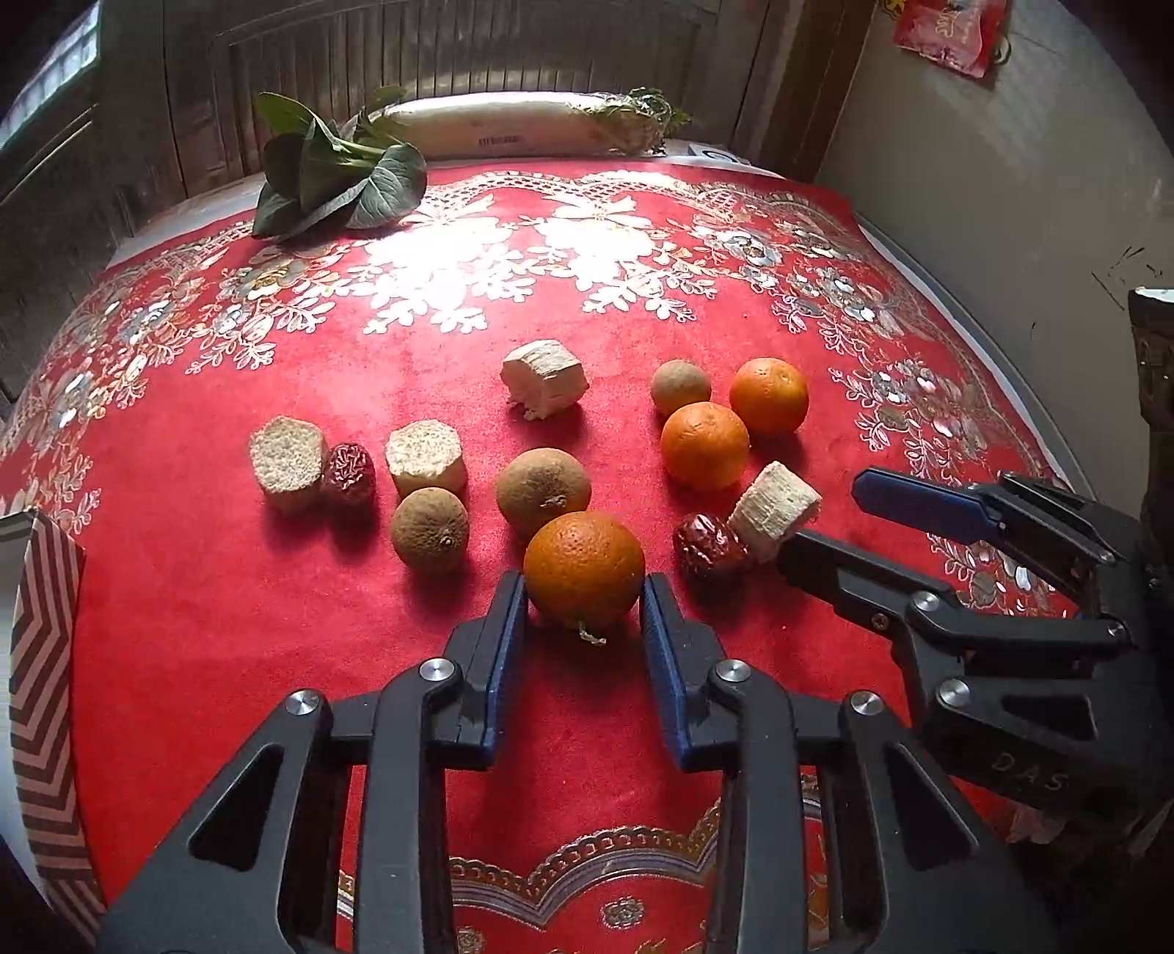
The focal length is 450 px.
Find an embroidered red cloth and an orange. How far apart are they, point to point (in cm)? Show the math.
Embroidered red cloth: at (218, 604), depth: about 11.3 cm
Orange: at (703, 439), depth: about 14.6 cm
Offset across the image: about 17.3 cm
Depth offset = 14.6 - 11.3 = 3.3 cm
Distance = sqrt(offset across the image^2 + depth offset^2) = sqrt(17.3^2 + 3.3^2) = 17.6 cm
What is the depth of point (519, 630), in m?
0.105
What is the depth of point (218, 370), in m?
0.168
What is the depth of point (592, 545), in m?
0.110
